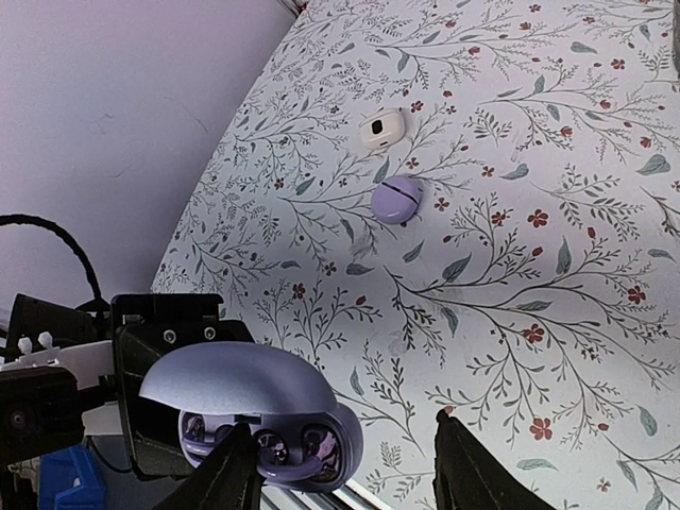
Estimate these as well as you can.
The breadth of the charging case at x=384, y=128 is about 5.2 centimeters.
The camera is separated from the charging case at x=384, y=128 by 37.5 centimeters.
